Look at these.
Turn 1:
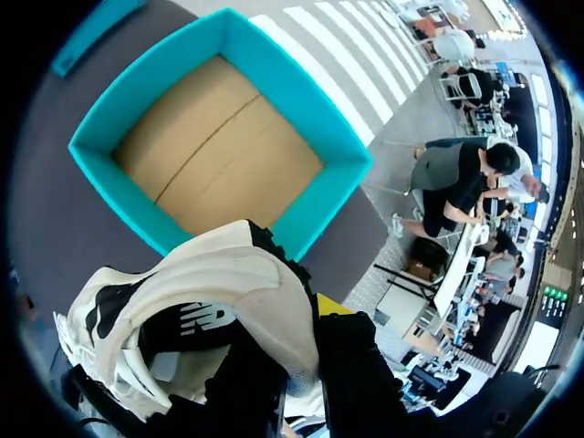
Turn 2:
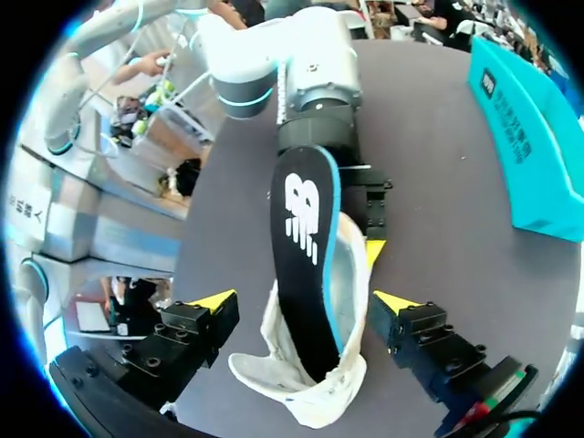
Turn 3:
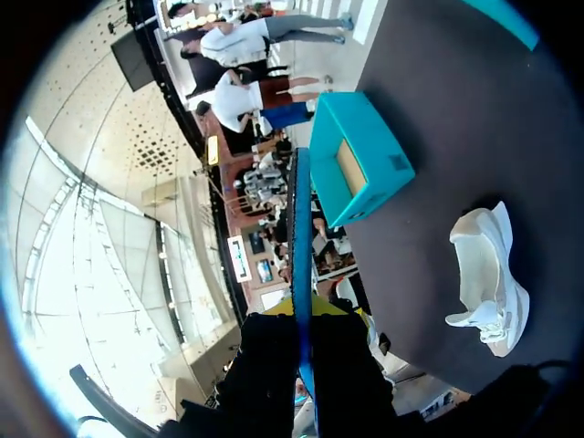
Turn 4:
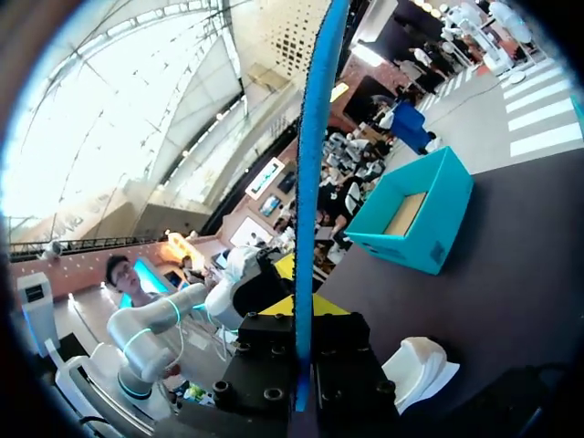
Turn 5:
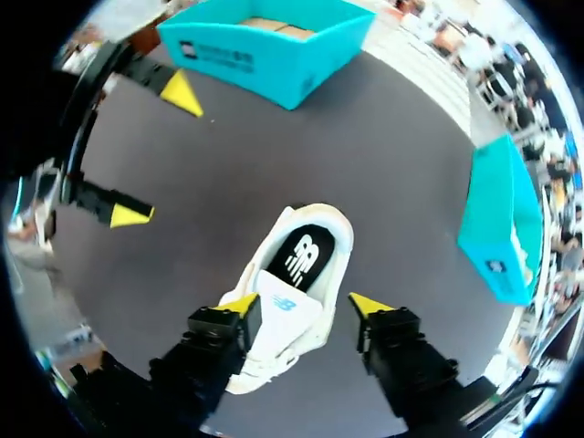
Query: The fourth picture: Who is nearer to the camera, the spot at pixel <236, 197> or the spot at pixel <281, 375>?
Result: The spot at pixel <281, 375> is closer to the camera.
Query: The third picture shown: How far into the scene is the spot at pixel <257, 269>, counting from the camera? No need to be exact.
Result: 7.10 m.
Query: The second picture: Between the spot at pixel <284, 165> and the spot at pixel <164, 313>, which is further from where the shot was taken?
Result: It's the spot at pixel <284, 165>.
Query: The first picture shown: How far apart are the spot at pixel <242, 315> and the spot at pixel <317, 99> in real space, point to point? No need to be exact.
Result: Roughly 0.29 m in a straight line.
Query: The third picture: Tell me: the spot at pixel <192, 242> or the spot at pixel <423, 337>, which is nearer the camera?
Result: It looks like the spot at pixel <423, 337> is nearer.
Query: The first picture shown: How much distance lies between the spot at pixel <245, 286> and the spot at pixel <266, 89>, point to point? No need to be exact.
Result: Roughly 0.35 m in a straight line.
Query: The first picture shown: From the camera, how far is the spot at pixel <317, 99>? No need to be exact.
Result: It's roughly 0.24 m from the lens.
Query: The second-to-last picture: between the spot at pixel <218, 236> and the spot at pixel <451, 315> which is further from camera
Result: It would be the spot at pixel <218, 236>.
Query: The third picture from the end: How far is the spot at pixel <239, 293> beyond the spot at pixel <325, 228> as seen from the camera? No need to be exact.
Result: I'd say 4.82 m.
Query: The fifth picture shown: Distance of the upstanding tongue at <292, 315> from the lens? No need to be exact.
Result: 0.16 m.
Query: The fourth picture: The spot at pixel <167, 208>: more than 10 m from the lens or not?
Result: nope
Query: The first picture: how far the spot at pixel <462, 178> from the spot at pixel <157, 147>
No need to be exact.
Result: My estimate is 1.22 m.
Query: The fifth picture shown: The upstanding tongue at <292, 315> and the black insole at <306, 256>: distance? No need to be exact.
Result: About 0.08 m apart.
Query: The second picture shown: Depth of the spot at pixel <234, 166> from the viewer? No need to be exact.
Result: Its depth is about 0.38 m.
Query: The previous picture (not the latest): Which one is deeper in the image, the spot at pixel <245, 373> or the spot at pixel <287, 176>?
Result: That's the spot at pixel <287, 176>.
